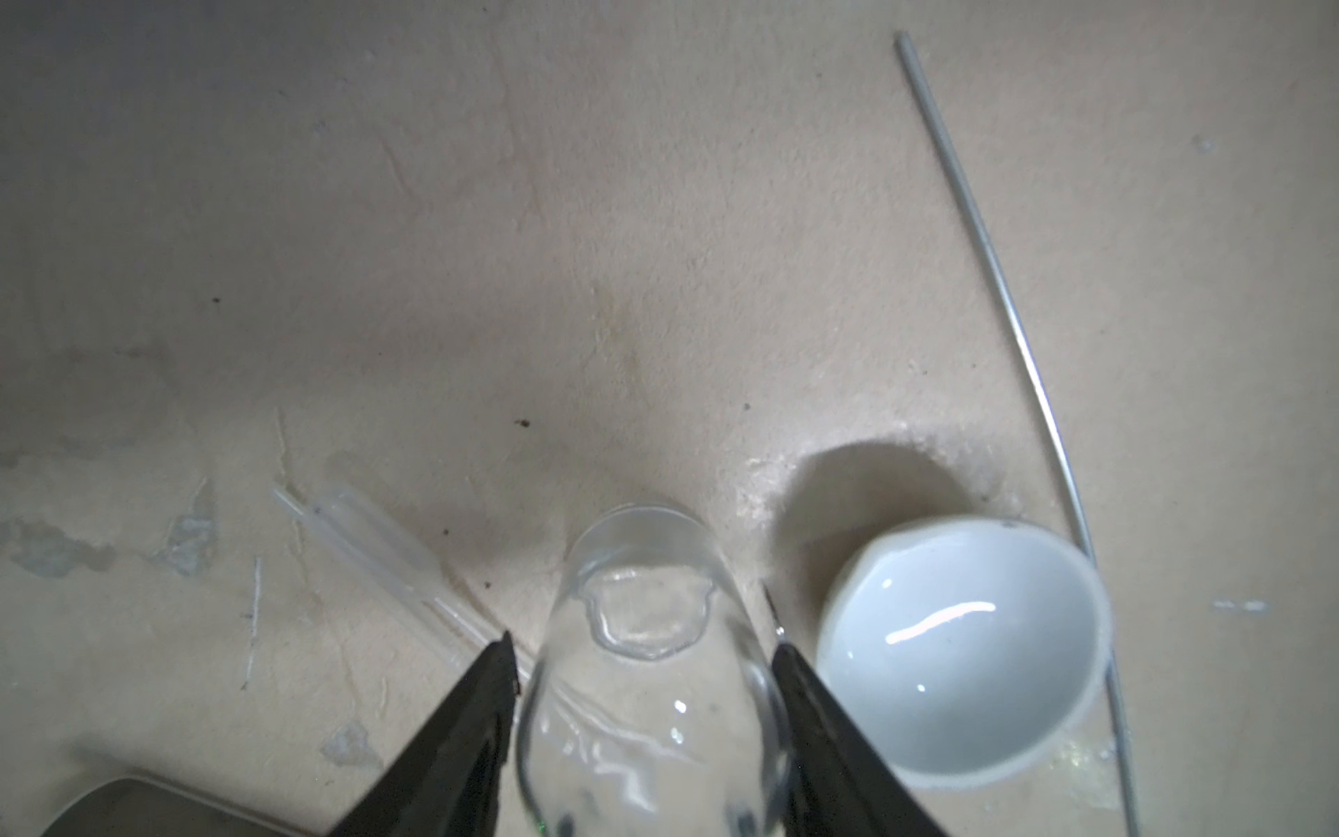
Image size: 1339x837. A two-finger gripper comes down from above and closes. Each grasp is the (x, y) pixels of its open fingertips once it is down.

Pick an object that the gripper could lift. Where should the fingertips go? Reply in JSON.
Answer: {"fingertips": [[810, 701], [1064, 486]]}

